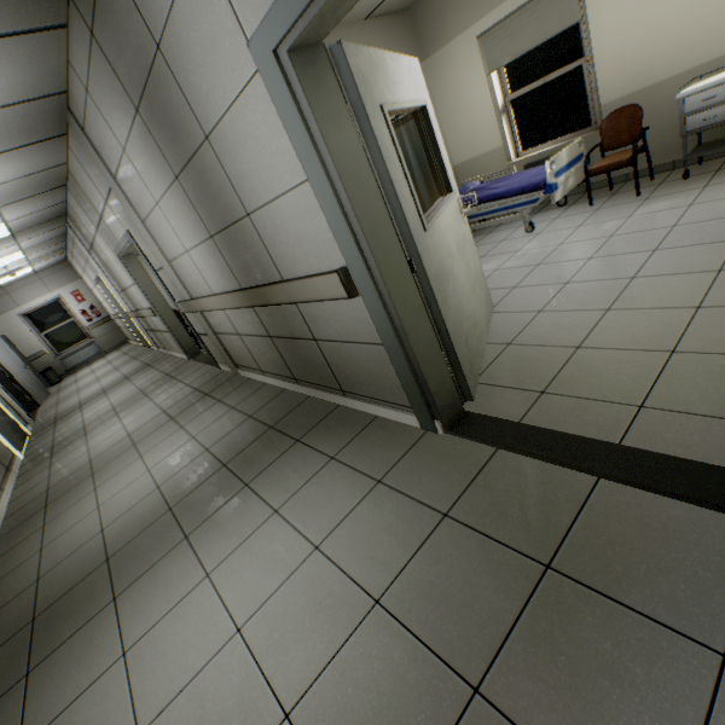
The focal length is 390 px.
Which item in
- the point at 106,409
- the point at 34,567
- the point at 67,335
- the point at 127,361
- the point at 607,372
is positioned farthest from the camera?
the point at 67,335

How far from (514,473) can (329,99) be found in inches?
76.4

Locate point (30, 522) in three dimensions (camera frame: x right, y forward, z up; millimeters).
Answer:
(-3400, 3888, -1642)

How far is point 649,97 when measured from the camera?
4649 mm

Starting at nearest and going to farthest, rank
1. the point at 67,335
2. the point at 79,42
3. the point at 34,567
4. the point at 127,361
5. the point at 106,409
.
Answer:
the point at 79,42, the point at 34,567, the point at 106,409, the point at 127,361, the point at 67,335

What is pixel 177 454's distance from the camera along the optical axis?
3.80 meters

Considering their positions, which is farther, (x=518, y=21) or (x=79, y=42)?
(x=518, y=21)

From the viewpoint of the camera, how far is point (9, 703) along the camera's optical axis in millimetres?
1994

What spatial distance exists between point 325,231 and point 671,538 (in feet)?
6.52

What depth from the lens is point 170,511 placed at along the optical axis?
116 inches

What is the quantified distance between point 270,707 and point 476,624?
2.79 ft

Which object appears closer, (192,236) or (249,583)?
(249,583)

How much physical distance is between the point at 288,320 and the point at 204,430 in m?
1.76

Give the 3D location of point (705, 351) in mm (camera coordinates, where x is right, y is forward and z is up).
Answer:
(1828, 2100, 61)

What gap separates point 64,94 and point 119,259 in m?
3.19

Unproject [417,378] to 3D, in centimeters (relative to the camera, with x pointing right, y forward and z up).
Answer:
(32, 227, -10)

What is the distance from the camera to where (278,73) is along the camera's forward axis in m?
1.63

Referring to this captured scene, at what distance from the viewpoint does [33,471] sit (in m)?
5.36

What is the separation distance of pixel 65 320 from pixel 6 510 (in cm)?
1116

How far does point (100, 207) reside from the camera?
210 inches

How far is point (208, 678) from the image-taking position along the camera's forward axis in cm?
166

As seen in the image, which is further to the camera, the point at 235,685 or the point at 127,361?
the point at 127,361

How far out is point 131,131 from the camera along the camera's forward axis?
3.11 metres
